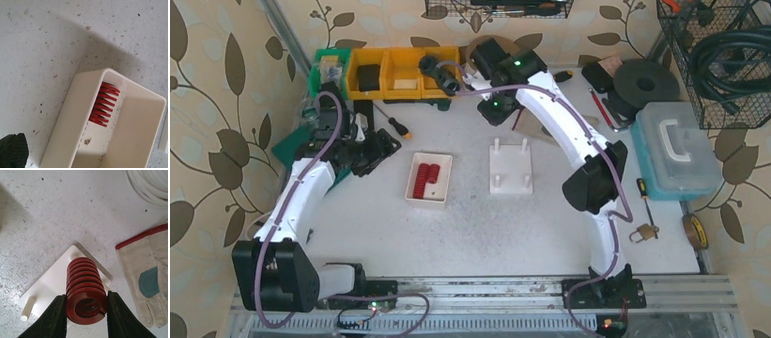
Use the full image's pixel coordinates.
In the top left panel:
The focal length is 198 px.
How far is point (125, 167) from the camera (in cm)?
25.9
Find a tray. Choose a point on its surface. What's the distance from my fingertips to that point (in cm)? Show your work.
Where the fingertips would meet: at (103, 146), depth ~ 9.5 cm
Tray: at (63, 130), depth ~ 21.8 cm
Ahead = object depth - fingertip depth = 21.8 - 9.5 = 12.3 cm
Right of the fingertips ~ -4.3 cm
Down from the fingertips ~ 2.6 cm
Straight-line distance = sqrt(ahead**2 + right**2 + down**2) = sqrt(12.3**2 + (-4.3)**2 + 2.6**2) = 13.3 cm
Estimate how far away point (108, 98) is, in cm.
25.2
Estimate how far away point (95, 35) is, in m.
0.269
